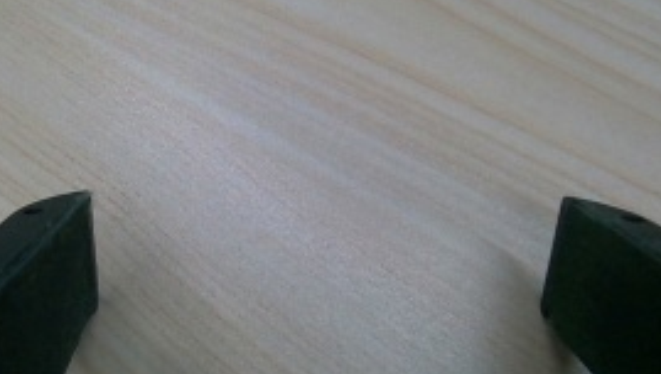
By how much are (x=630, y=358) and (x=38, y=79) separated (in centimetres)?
12.7

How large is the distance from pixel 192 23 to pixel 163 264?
6.4 cm

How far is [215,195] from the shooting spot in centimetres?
11.0

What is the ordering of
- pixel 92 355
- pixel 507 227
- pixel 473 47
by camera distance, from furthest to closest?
pixel 473 47, pixel 507 227, pixel 92 355

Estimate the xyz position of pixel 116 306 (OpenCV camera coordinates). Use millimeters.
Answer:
(-40, 23, 97)

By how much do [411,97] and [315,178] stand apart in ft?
0.10

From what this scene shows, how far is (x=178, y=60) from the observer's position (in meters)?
0.13

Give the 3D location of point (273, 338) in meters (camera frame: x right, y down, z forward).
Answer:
(-0.011, 0.028, 0.098)

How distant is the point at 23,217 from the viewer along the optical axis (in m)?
0.07

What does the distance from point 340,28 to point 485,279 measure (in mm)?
70

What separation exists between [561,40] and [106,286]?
12.2 centimetres

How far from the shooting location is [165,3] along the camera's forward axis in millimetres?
134

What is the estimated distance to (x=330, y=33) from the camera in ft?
0.44

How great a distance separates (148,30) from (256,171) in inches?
1.93

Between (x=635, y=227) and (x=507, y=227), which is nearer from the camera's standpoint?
(x=635, y=227)

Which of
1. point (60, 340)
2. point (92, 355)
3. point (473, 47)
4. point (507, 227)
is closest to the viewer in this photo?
point (60, 340)

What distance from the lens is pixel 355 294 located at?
104 mm

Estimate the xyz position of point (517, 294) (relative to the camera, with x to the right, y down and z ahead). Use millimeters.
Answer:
(35, 21, 108)

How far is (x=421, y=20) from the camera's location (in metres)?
0.14

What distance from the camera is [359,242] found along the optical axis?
0.11 meters

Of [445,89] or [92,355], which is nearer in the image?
[92,355]

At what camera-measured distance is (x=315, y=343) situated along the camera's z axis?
0.324 ft

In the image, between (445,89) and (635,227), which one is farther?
(445,89)
